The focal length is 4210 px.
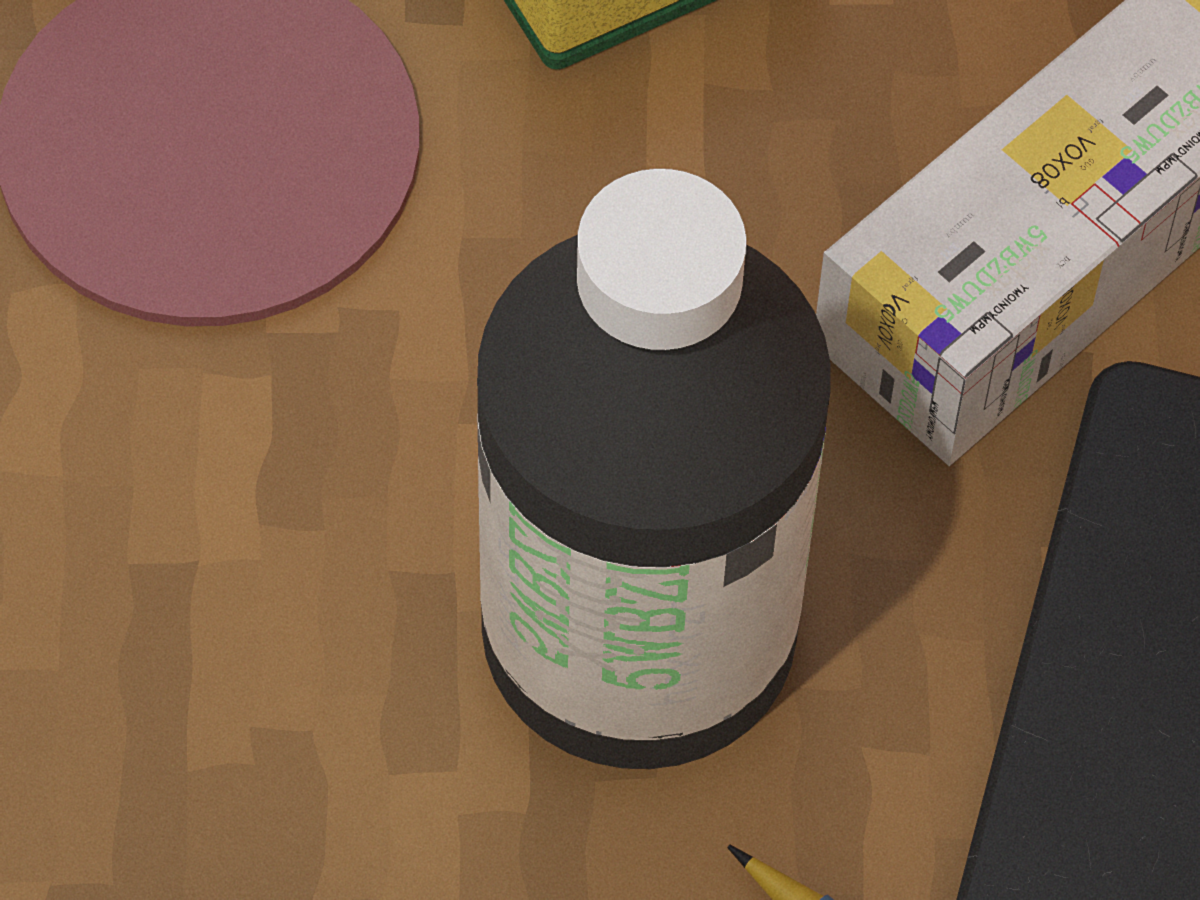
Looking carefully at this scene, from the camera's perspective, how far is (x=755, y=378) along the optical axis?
771mm

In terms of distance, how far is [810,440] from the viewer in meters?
0.785

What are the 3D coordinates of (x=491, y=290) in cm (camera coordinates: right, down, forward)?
(-2.4, -3.5, 92.7)

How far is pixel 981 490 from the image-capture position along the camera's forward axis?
906 millimetres

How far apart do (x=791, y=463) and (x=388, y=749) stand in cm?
13.6

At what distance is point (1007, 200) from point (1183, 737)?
11.9cm

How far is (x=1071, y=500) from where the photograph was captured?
896mm

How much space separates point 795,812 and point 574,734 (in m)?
0.049

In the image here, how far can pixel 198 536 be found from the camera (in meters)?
0.898

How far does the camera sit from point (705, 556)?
0.790m

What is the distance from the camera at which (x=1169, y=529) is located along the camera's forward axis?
2.930ft

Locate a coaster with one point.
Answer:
[207,152]

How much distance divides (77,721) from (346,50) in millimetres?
172

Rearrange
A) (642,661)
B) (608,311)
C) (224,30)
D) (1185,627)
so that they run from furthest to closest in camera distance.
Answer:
(224,30)
(1185,627)
(642,661)
(608,311)

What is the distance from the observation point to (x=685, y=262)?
0.748 meters

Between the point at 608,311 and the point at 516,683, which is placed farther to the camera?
the point at 516,683

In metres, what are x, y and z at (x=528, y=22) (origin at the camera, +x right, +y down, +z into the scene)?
(-0.016, -0.097, 0.951)

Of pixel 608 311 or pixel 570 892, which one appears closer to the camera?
pixel 608 311
